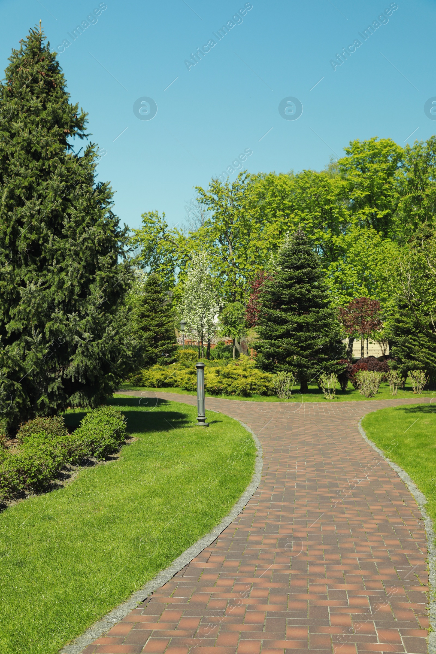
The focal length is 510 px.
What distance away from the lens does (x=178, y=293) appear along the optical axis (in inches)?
1588

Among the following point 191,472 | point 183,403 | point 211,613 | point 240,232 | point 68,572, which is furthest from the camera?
point 240,232

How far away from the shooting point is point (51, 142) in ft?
36.3

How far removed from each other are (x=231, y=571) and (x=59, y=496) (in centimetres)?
370

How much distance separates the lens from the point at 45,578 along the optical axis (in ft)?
16.1

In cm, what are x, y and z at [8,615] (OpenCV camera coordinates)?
(-176, 242, 423)

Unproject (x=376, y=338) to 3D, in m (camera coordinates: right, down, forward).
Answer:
(10.27, 0.77, 32.75)

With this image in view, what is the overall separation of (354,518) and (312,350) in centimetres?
1562

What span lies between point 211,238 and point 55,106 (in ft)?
86.0

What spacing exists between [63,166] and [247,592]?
9.49 metres

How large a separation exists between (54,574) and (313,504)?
12.2 feet

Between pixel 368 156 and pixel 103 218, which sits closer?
pixel 103 218

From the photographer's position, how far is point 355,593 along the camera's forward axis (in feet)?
14.9

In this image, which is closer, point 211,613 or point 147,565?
point 211,613

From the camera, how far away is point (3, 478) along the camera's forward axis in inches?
293

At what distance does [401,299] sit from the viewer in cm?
1811

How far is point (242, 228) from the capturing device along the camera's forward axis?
36.9 metres

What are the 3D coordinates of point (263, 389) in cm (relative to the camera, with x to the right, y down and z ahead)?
(197, 271, 2183)

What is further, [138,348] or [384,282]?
[384,282]

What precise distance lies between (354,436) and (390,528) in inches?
246

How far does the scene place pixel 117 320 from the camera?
1139cm

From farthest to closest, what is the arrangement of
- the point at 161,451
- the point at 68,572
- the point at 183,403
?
1. the point at 183,403
2. the point at 161,451
3. the point at 68,572

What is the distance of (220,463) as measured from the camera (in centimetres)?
945
